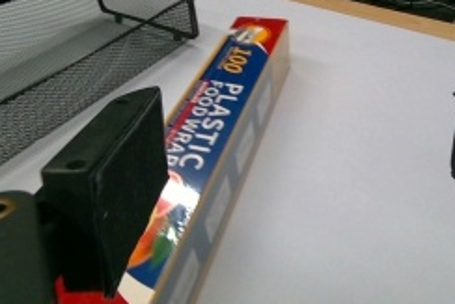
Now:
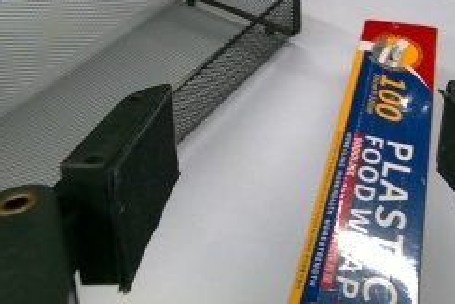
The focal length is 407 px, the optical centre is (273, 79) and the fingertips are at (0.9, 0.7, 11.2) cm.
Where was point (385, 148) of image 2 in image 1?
[222, 87]
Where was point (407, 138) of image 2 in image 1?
[240, 82]
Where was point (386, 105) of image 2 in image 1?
[233, 64]
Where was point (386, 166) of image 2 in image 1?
[220, 97]
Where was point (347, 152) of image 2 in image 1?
[195, 90]
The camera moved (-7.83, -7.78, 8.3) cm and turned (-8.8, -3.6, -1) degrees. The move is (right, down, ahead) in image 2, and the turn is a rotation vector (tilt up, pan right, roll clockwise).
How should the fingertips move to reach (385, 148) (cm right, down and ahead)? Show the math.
Same point in image 1: (222, 87)
Lens distortion: small
Without the rotation = (222, 87) rotated by (8.8, 3.6, 1) degrees = (248, 24)
Shift in x = 248 - 385 = -137 px
Pixels from centre = 248 - 273 = -25 px
Depth = (focal length * move right - pixels from centre * move ahead) / shift = (407 * (-7.83) - (-25) * 8.3) / (-137) = (-3186.81 - (-207.5)) / (-137) = -2979.31 / (-137) = 21.7 cm
Right of the camera = (x - centre x) * depth / focal length = (385 - 273) * 21.7 / 407 = 6.0 cm
Down from the camera = (y - centre y) * depth / focal length = (148 - 79) * 21.7 / 407 = 3.7 cm
From the fingertips = (right, down, depth) - fingertips = (6.0, 3.7, 21.7) - (0.9, 0.7, 11.2) = (5.1, 3.0, 10.5) cm
Between the fingers? no
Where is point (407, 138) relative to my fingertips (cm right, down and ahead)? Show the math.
Same point in image 1: (240, 82)
Lens distortion: small
Without the rotation = (240, 82) rotated by (8.8, 3.6, 1) degrees = (266, 19)
Shift in x = 266 - 407 = -141 px
Pixels from centre = 266 - 273 = -7 px
Depth = (focal length * move right - pixels from centre * move ahead) / shift = (407 * (-7.83) - (-7) * 8.3) / (-141) = (-3186.81 - (-58.1)) / (-141) = -3128.71 / (-141) = 22.2 cm
Right of the camera = (x - centre x) * depth / focal length = (407 - 273) * 22.2 / 407 = 7.3 cm
Down from the camera = (y - centre y) * depth / focal length = (138 - 79) * 22.2 / 407 = 3.2 cm
From the fingertips = (right, down, depth) - fingertips = (7.3, 3.2, 22.2) - (0.9, 0.7, 11.2) = (6.4, 2.5, 11.0) cm
Between the fingers? no
